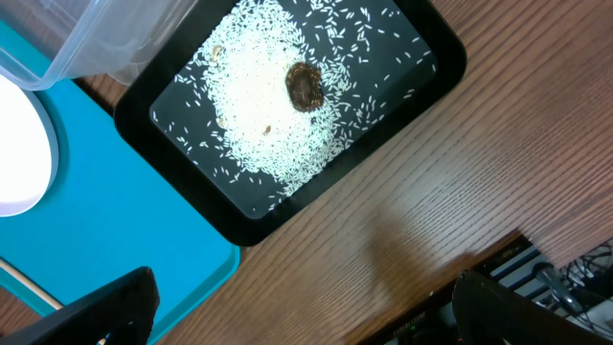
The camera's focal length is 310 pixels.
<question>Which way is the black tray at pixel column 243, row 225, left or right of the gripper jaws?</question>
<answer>left</answer>
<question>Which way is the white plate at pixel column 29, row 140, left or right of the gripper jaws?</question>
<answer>left</answer>
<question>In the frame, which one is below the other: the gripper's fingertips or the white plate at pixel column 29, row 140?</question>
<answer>the gripper's fingertips</answer>
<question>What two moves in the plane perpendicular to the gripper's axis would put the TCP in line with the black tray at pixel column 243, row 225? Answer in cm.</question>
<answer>left 6.8 cm, down 12.6 cm</answer>
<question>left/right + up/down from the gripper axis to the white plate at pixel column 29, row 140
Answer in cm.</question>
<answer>left 30.6 cm, down 3.9 cm</answer>
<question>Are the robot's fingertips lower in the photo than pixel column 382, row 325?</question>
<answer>nope</answer>
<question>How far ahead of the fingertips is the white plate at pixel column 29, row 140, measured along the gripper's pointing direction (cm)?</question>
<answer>~25.0 cm</answer>
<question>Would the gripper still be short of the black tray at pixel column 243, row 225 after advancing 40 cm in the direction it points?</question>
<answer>nope</answer>
